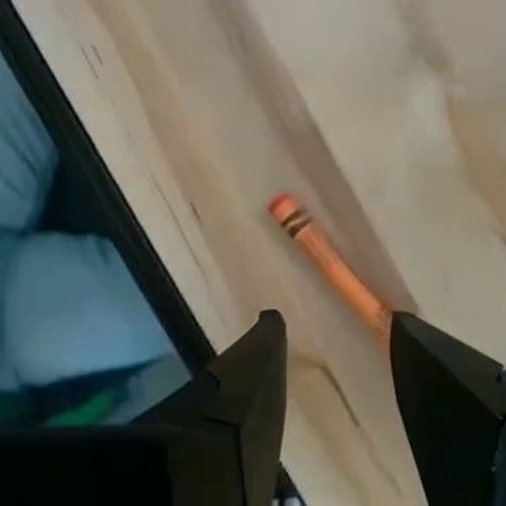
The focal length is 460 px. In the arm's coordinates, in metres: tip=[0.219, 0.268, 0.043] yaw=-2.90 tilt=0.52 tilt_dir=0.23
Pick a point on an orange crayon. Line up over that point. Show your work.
Orange crayon: at (328, 256)
Spot straight below the gripper: (409, 265)
Gap right in the picture: about -0.028 m
Gap up in the picture: about 0.001 m
Picture right, in the arm's axes = (cos(yaw), sin(yaw)) = (cos(-2.90), sin(-2.90)) = (-0.971, -0.239)
Picture up, in the arm's axes = (-sin(yaw), cos(yaw)) = (0.239, -0.971)
Move = gap right * picture right + gap up * picture up = -0.028 * (-0.971, -0.239) + 0.001 * (0.239, -0.971) = (0.027, 0.006) m
Goal = tip + move = (0.219, 0.268) + (0.027, 0.006) = (0.246, 0.274) m
Length of the move = sqrt(0.027^2 + 0.006^2) = 0.028 m
Lined up before moving (within 0.02 m)? 0.028 >= 0.02, so no
